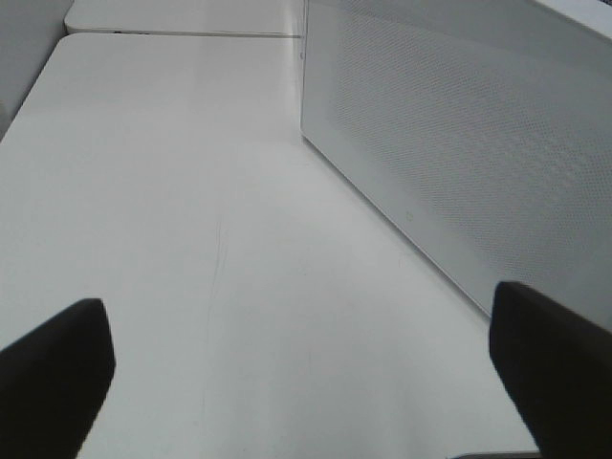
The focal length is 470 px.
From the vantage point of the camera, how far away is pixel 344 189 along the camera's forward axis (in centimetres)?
50.1

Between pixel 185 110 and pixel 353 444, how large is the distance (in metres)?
0.424

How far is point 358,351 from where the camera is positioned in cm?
37.9

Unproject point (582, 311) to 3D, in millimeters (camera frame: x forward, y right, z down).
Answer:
(313, 183, 67)

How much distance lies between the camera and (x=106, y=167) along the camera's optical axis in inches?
20.22

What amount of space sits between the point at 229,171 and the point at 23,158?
22.4 cm

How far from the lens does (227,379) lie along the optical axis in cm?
36.1

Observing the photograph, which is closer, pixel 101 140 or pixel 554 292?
pixel 554 292

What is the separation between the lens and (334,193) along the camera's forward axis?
1.627 ft

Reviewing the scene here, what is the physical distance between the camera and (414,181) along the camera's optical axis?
415 mm

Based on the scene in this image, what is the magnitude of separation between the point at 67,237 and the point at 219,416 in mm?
229

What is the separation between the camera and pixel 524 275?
347 millimetres

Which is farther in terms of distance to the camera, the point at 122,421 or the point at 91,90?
the point at 91,90

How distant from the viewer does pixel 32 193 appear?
485 millimetres

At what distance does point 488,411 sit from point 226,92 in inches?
18.27

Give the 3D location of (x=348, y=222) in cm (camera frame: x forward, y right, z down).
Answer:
(47.0, 4.4, 1.4)

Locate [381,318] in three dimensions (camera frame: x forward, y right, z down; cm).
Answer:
(39.9, 6.5, 9.3)

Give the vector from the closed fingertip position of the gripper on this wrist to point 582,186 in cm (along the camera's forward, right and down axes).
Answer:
(16.1, 16.5, -4.5)

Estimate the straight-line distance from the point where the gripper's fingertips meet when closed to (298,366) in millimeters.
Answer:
265

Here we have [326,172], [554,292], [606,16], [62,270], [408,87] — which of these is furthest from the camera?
[326,172]

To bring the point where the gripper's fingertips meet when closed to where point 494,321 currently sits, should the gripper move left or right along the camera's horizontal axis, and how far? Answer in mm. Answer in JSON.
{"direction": "right", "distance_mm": 48}

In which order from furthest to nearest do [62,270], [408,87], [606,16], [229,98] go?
[229,98] > [62,270] > [408,87] > [606,16]

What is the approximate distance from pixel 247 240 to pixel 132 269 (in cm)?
10.6

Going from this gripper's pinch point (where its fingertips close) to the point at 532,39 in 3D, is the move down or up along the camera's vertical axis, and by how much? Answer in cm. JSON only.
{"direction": "up", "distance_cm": 12.9}

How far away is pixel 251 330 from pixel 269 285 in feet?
0.148

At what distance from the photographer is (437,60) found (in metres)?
0.341
